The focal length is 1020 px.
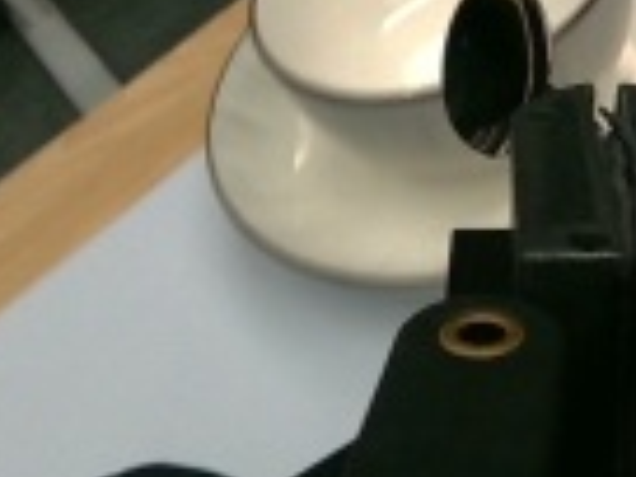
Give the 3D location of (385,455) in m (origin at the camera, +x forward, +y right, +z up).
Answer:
(0.064, 0.004, -0.013)

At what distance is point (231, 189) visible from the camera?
1.079 ft

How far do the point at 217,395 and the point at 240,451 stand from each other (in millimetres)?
23

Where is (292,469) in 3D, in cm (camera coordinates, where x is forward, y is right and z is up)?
(29.7, -0.5, -6.4)

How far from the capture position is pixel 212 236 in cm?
36.7

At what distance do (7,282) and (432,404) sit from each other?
385 millimetres

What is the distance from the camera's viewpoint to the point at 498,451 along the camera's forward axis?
0.207ft

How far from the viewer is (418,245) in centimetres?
31.0

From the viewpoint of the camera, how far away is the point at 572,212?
3.42 inches

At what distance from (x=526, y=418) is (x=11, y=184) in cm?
42.9

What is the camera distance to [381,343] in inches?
12.17

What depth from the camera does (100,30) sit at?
171.8 cm

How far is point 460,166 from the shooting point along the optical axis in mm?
283

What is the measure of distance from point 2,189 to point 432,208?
8.91 inches

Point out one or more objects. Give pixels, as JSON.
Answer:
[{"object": "spoon", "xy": [498, 63]}]
